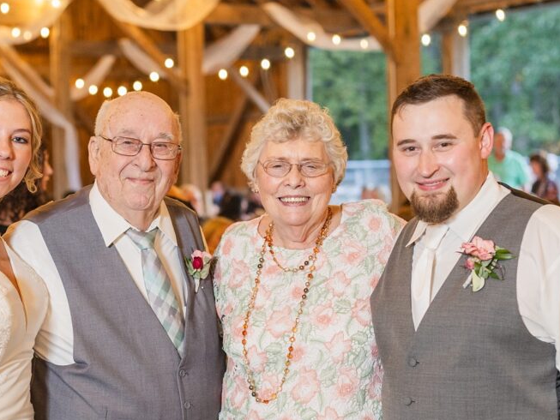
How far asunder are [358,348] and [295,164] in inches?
19.7

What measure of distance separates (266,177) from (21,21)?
28.8 ft

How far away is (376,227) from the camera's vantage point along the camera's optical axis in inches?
99.9

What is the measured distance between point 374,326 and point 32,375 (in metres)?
0.88

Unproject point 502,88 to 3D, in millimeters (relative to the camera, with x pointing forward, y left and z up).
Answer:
(21321, -5002, 2728)

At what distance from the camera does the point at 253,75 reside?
14.8 metres

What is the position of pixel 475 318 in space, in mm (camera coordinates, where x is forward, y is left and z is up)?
(2014, -415, -231)

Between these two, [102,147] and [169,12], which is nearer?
[102,147]

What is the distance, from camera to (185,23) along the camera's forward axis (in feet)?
26.7

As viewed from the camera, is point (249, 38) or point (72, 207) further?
point (249, 38)

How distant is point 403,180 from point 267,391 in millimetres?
659

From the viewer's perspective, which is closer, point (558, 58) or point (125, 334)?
point (125, 334)

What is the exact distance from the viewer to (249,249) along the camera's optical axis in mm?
2591

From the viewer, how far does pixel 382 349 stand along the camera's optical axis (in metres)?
2.22

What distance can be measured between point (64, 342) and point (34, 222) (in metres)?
0.34

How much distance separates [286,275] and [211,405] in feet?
1.29

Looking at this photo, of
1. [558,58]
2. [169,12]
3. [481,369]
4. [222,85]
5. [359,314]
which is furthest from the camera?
[558,58]

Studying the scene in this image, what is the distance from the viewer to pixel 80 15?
1558 cm

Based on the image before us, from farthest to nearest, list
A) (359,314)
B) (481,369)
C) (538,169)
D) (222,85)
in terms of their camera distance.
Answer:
(222,85) → (538,169) → (359,314) → (481,369)

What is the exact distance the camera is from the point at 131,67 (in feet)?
50.9

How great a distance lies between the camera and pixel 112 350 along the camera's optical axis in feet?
7.55

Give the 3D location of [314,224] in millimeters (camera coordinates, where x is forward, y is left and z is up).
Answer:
(2505, -91, -38)

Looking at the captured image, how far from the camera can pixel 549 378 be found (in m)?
2.01
